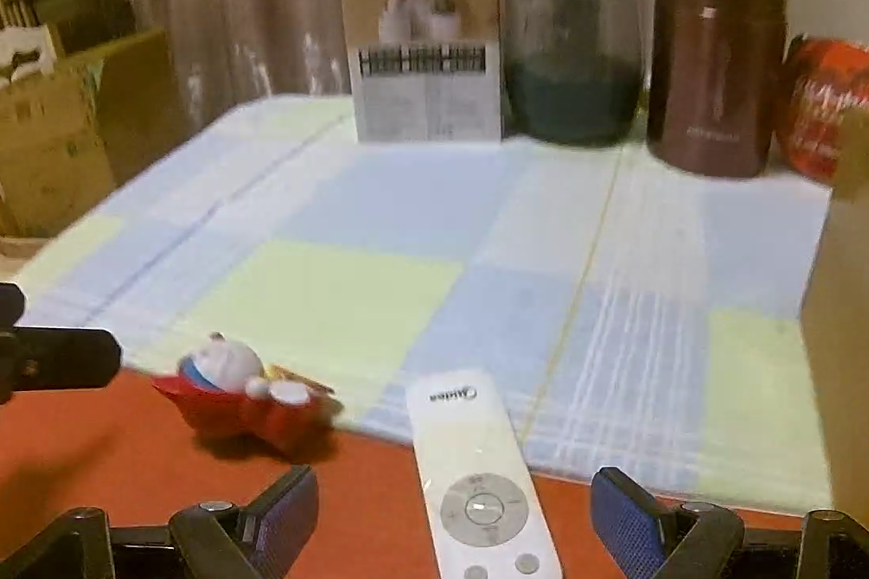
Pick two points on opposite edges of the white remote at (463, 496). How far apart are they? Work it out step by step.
True size ≈ 4.0 cm
Edges: (426, 506), (531, 478)
Apparent size = √((531 − 426)² + (506 − 478)²) = 109 px
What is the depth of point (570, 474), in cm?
23.5
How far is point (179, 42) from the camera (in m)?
1.505
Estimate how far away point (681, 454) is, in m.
0.237
